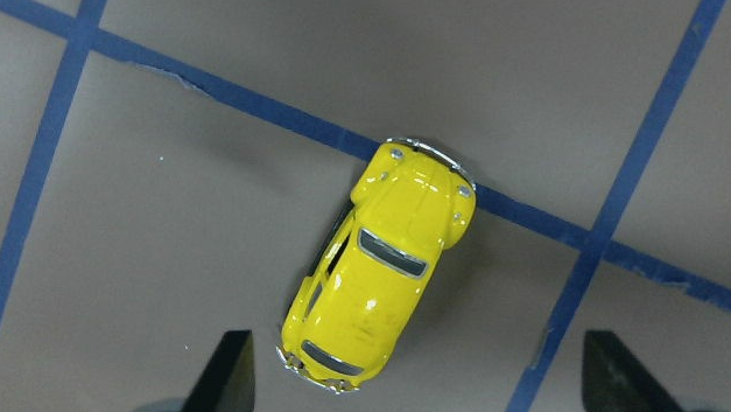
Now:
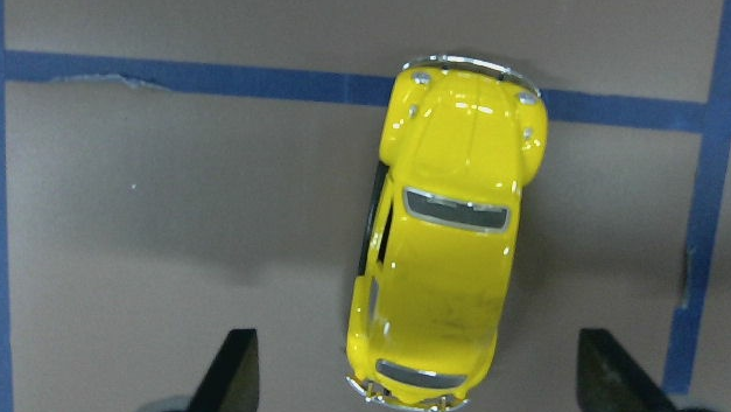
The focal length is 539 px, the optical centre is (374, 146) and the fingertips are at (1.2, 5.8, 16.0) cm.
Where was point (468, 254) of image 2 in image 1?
[391, 286]
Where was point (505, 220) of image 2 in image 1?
[423, 270]
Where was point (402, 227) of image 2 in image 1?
[351, 254]
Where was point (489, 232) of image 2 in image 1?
[409, 276]
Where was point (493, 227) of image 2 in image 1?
[413, 273]
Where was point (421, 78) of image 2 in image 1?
[396, 155]
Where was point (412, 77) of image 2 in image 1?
[390, 151]
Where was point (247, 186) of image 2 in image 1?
[246, 185]
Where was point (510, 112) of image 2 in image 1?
[449, 196]
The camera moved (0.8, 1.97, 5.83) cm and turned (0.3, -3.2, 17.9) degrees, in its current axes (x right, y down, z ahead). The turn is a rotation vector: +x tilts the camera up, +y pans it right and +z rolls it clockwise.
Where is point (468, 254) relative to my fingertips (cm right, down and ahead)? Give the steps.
In image 1: (391, 286)
Lens distortion: small, but the point shifts too little to triangulate reliably
Estimated depth ≈ 15.4 cm
Right of the camera = (x - centre x) * depth / focal length = (468 - 374) * 15.4 / 539 = 2.7 cm
Down from the camera = (y - centre y) * depth / focal length = (254 - 146) * 15.4 / 539 = 3.1 cm
From the fingertips = (right, down, depth) - fingertips = (2.7, 3.1, 15.4) - (1.2, 5.8, 16.0) = (1.5, -2.7, -0.6) cm
Between the fingers? no
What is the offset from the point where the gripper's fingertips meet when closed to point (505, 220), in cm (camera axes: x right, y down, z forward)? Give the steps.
In image 1: (423, 270)
Lens distortion: small, but the point shifts too little to triangulate reliably
Estimated depth ≈ 15.4 cm
Right of the camera = (x - centre x) * depth / focal length = (505 - 374) * 15.4 / 539 = 3.7 cm
Down from the camera = (y - centre y) * depth / focal length = (220 - 146) * 15.4 / 539 = 2.1 cm
From the fingertips = (right, down, depth) - fingertips = (3.7, 2.1, 15.4) - (1.2, 5.8, 16.0) = (2.5, -3.7, -0.6) cm
Between the fingers? no
